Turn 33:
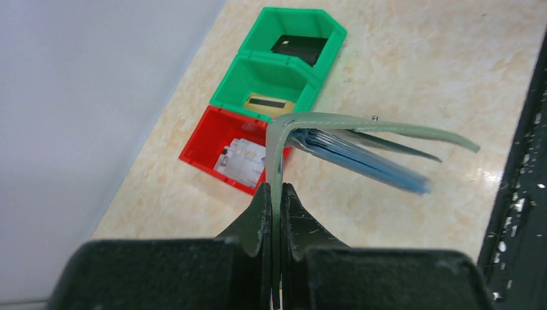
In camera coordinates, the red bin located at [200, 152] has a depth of 54 cm.
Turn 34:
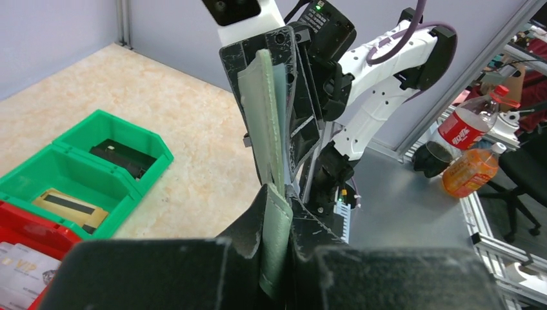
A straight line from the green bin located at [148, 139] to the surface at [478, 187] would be 93 cm long.
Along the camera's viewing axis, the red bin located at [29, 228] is 42 cm out.
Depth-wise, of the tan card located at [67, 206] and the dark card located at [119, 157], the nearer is the tan card.
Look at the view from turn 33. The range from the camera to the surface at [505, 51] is 44 cm.
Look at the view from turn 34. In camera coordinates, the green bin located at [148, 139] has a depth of 59 cm.
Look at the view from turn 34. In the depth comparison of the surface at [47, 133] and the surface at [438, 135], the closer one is the surface at [47, 133].
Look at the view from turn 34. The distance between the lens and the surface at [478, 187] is 84 cm.
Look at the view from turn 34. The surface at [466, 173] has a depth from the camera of 84 cm.
